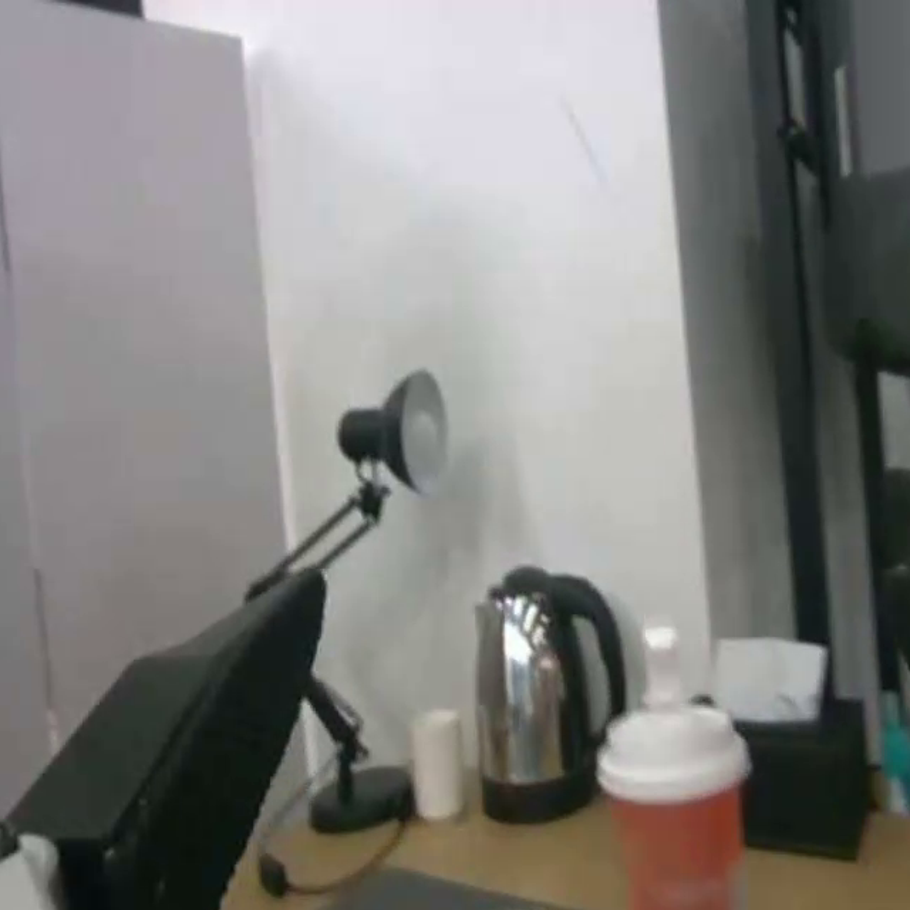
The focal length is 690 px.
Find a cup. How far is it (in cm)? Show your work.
Location: (673, 758)
Opposite edges: (619, 834), (741, 834)
Size in the image = 741 − 619 = 122 px
True size ≈ 7.0 cm
Depth = focal length × true size / size in the image = 690 × 7.0 / 122 = 39.6 cm
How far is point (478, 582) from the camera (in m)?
1.071
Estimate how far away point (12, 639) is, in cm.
108.0
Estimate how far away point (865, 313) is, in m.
0.713
